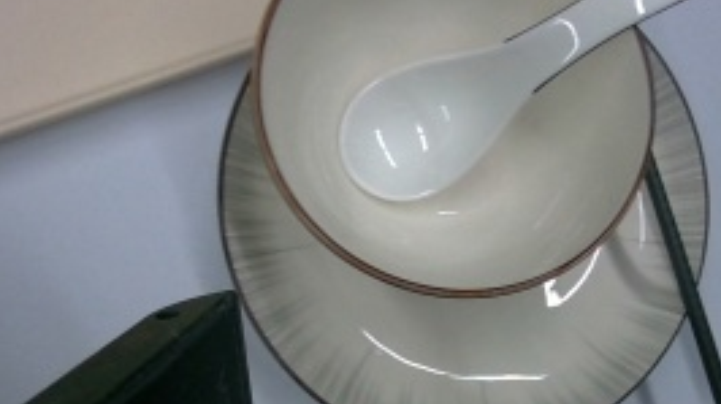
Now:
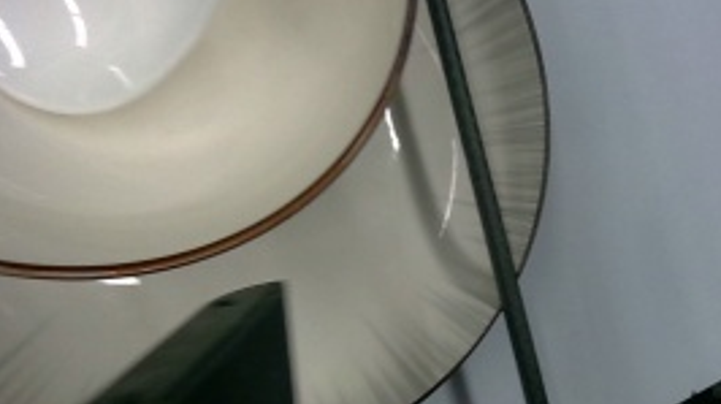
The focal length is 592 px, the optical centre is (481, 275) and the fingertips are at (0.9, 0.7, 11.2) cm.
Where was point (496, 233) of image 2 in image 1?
[679, 257]
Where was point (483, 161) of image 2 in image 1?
[668, 210]
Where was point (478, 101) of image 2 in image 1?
[659, 168]
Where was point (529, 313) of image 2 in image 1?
[706, 310]
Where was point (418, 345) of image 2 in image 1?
[625, 349]
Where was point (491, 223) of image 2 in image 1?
[675, 251]
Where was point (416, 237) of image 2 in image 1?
[612, 270]
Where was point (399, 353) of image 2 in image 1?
[611, 357]
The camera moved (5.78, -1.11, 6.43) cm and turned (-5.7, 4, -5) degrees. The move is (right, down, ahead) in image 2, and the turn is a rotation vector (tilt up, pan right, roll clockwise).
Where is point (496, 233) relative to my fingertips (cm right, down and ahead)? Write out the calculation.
Match in image 1: (679, 257)
Lens distortion: small
Corrected for the turn = (679, 257) rotated by (5.7, -4, 5) degrees = (639, 214)
Disparity in x = 639 - 496 = 143 px
Pixels from centre = 639 - 481 = 158 px
Depth = (focal length · move right - pixels from centre · move ahead) / disparity = (592 · 5.78 - 158 · 6.43) / 143 = (3421.76 - 1015.94) / 143 = 2405.82 / 143 = 16.8 cm
Right of the camera = (x - centre x) · depth / focal length = (496 - 481) · 16.8 / 592 = 0.4 cm
Down from the camera = (y - centre y) · depth / focal length = (233 - 275) · 16.8 / 592 = -1.2 cm
Offset = (right, down, depth) - fingertips = (0.4, -1.2, 16.8) - (0.9, 0.7, 11.2) = (-0.5, -1.9, 5.6) cm
Would the fingertips close on that exact spot? no
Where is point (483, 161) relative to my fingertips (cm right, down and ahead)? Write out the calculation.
Match in image 1: (668, 210)
Lens distortion: small
Corrected for the turn = (668, 210) rotated by (5.7, -4, 5) degrees = (633, 166)
Disparity in x = 633 - 483 = 150 px
Pixels from centre = 633 - 481 = 152 px
Depth = (focal length · move right - pixels from centre · move ahead) / disparity = (592 · 5.78 - 152 · 6.43) / 150 = (3421.76 - 977.36) / 150 = 2444.4 / 150 = 16.3 cm
Right of the camera = (x - centre x) · depth / focal length = (483 - 481) · 16.3 / 592 = 0.1 cm
Down from the camera = (y - centre y) · depth / focal length = (161 - 275) · 16.3 / 592 = -3.1 cm
Offset = (right, down, depth) - fingertips = (0.1, -3.1, 16.3) - (0.9, 0.7, 11.2) = (-0.8, -3.8, 5.1) cm
Would the fingertips close on that exact spot? no
